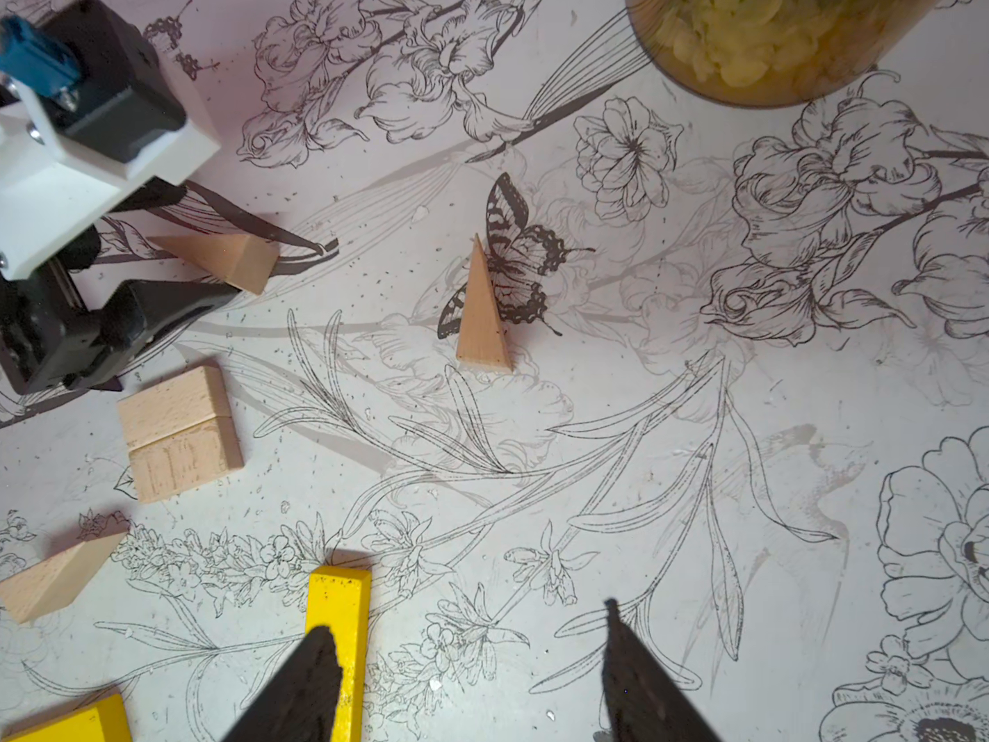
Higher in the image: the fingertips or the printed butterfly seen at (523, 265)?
the printed butterfly seen at (523, 265)
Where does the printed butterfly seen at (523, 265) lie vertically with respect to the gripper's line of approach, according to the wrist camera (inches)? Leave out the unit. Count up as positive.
1.1
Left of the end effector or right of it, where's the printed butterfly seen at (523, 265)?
right
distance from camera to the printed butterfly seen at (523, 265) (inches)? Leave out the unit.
10.1
